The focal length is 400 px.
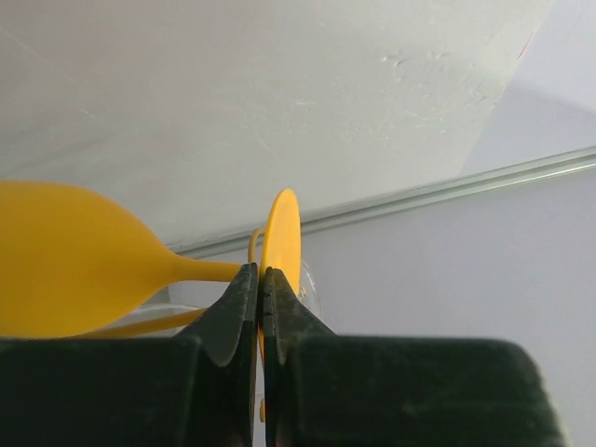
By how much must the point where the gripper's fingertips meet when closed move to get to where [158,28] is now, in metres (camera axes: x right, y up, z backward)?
(-0.071, 0.140, -0.093)

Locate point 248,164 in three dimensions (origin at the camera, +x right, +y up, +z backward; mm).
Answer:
(-60, 70, -476)

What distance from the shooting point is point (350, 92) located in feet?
1.237

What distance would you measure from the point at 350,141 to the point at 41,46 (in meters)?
0.333

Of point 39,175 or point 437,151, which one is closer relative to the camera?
point 39,175

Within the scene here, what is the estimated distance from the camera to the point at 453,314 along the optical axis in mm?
726

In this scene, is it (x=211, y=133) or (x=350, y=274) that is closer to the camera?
(x=211, y=133)

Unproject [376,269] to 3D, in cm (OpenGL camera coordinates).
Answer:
(14.5, -8.6, -76.3)

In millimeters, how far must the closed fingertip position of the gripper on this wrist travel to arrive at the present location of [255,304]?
42

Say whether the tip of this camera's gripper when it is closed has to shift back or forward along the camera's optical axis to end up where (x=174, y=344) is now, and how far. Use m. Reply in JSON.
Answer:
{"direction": "back", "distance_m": 0.115}

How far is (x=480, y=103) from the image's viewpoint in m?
0.465

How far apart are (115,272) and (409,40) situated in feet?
0.939

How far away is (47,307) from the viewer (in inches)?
5.01

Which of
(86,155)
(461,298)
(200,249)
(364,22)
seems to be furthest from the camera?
(200,249)

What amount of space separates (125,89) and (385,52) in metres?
0.206

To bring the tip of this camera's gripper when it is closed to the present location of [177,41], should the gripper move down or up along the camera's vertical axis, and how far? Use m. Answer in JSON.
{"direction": "up", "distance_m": 0.138}

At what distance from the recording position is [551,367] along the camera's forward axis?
685 mm

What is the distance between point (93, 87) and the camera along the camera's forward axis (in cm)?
27.8

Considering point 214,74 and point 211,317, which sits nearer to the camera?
point 211,317

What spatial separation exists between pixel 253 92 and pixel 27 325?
10.27 inches

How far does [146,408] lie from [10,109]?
33.4cm

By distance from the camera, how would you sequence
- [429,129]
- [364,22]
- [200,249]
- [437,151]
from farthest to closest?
[200,249] > [437,151] > [429,129] > [364,22]

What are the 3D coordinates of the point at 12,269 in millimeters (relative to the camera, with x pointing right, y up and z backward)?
(-94, -15, -124)

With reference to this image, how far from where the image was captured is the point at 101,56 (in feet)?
0.823

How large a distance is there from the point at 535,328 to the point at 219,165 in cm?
59.3

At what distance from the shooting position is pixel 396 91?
39.5cm

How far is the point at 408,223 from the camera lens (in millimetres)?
772
